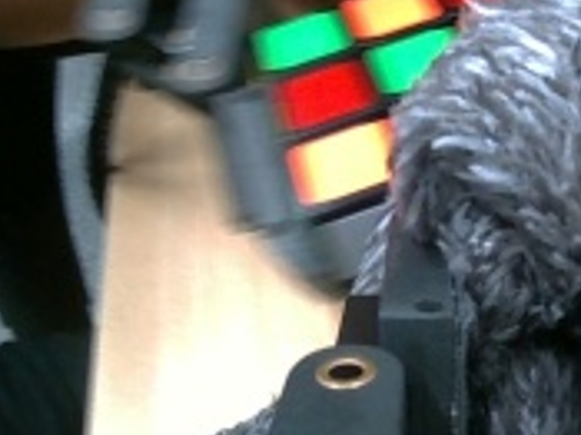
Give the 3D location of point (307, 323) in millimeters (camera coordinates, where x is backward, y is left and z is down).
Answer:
(-261, -7, 38)

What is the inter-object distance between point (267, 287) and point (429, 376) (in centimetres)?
20.8

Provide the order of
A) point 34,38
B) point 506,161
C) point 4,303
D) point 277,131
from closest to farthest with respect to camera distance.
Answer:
1. point 506,161
2. point 277,131
3. point 34,38
4. point 4,303

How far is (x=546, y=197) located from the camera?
0.247 ft

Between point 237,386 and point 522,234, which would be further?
point 237,386

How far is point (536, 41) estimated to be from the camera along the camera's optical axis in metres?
0.077

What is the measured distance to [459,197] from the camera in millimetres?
80

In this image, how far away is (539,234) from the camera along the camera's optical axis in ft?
0.249

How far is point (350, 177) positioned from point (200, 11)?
0.047 meters

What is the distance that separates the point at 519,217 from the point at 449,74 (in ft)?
0.060

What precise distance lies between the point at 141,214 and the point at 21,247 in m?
0.215

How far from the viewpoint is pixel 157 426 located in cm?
24.5

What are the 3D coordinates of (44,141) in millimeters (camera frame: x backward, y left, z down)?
(-479, 145, -47)

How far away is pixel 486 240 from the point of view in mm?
79

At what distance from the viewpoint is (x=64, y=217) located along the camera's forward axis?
52.1cm

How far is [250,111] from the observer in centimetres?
13.4

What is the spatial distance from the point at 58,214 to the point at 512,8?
18.30 inches

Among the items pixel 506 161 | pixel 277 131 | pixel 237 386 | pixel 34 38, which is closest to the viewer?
pixel 506 161

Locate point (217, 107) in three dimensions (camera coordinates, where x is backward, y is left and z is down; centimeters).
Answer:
(-13.8, 1.3, -2.0)

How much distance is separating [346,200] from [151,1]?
0.198 ft

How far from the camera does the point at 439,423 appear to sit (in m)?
0.073

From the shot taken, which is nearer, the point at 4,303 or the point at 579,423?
the point at 579,423

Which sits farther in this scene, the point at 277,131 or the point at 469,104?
the point at 277,131
